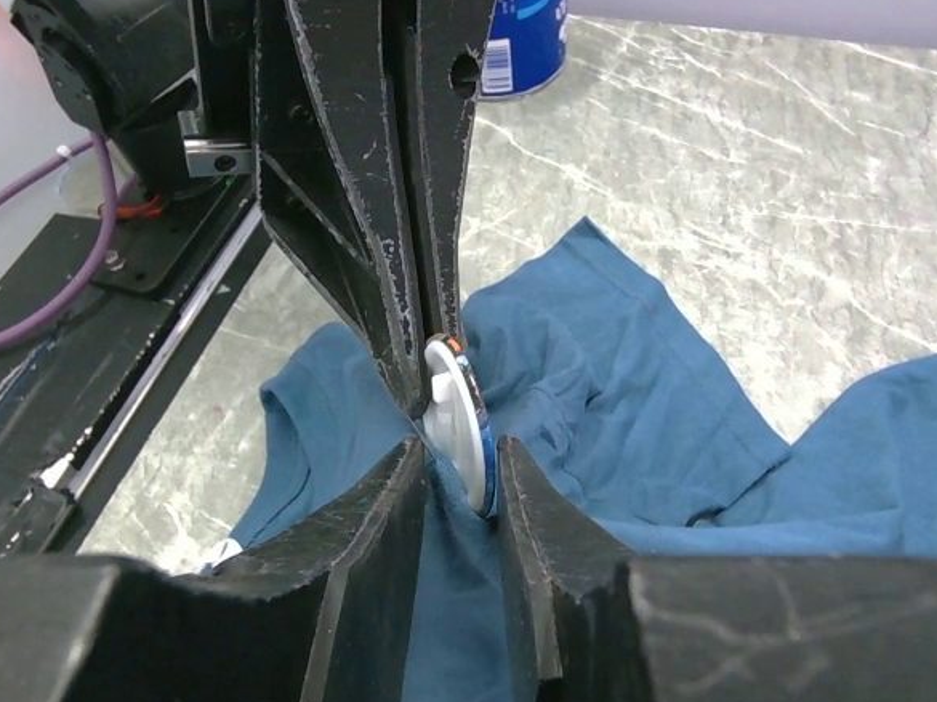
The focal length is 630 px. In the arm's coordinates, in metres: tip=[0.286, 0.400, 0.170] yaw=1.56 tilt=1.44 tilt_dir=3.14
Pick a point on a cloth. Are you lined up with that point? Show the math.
Cloth: at (635, 417)
Spot straight below the gripper: (459, 451)
Gap right in the image ≈ 0.072 m
Gap up in the image ≈ 0.087 m
Image right, in the arm's axes = (cos(yaw), sin(yaw)) = (cos(1.56), sin(1.56)) = (0.011, 1.000)
Image up, in the arm's axes = (-sin(yaw), cos(yaw)) = (-1.000, 0.011)
Move = gap right × image right + gap up × image up = 0.072 × (0.011, 1.000) + 0.087 × (-1.000, 0.011) = (-0.086, 0.073) m
Goal = tip + move = (0.286, 0.400) + (-0.086, 0.073) = (0.200, 0.473) m
Length of the move = √((-0.086)² + 0.073²) = 0.113 m
Lined up (within 0.02 m)? 0.113 ≥ 0.02, so no
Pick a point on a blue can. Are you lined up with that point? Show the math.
Blue can: at (524, 56)
Spot straight below the gripper: (459, 451)
Gap right in the image ≈ 0.025 m
Gap up in the image ≈ 0.357 m
Image right, in the arm's axes = (cos(yaw), sin(yaw)) = (cos(1.56), sin(1.56)) = (0.011, 1.000)
Image up, in the arm's axes = (-sin(yaw), cos(yaw)) = (-1.000, 0.011)
Move = gap right × image right + gap up × image up = 0.025 × (0.011, 1.000) + 0.357 × (-1.000, 0.011) = (-0.357, 0.029) m
Goal = tip + move = (0.286, 0.400) + (-0.357, 0.029) = (-0.071, 0.429) m
Length of the move = √((-0.357)² + 0.029²) = 0.358 m
Lined up (within 0.02 m)? 0.358 ≥ 0.02, so no
